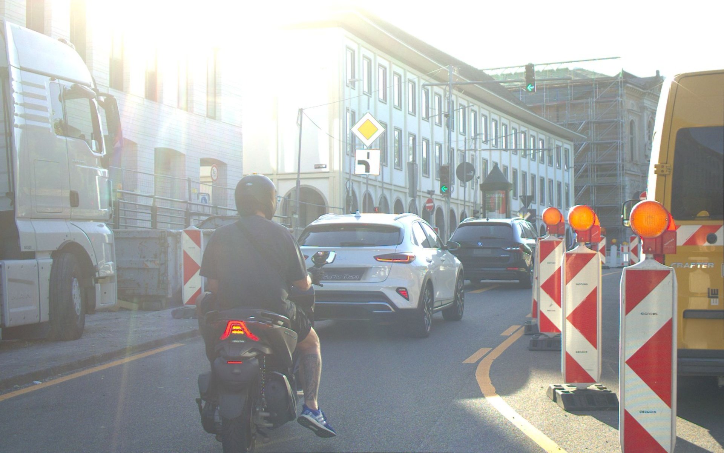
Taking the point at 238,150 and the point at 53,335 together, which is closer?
the point at 53,335

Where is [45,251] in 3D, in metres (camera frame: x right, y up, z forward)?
(-3.29, -0.31, 13.50)

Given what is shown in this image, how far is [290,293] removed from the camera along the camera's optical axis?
7.85 metres

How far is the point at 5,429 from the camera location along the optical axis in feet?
29.0

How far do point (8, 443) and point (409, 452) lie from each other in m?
2.60

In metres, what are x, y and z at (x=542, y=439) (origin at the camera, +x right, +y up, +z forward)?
(1.21, -1.43, 8.54)

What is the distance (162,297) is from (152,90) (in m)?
20.3

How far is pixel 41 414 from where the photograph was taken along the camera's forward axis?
952 centimetres

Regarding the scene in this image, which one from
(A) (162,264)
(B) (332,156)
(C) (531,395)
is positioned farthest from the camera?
(B) (332,156)

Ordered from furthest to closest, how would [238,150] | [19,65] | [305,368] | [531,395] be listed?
[238,150]
[19,65]
[531,395]
[305,368]

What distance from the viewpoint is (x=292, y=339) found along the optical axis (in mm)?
7493

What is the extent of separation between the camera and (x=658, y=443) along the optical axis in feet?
22.8

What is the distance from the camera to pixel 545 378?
38.5 feet

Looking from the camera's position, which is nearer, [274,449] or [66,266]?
[274,449]

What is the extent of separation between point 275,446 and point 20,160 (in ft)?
23.0

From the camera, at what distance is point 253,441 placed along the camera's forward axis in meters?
7.41

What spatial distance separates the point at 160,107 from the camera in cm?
4064

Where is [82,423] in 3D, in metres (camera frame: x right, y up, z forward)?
(-1.97, -1.42, 9.20)

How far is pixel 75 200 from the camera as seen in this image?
14.3 meters

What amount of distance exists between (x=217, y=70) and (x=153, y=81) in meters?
5.06

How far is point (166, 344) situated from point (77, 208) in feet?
6.02

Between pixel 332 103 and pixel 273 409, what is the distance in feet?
173

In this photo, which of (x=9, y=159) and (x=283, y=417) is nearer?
(x=283, y=417)
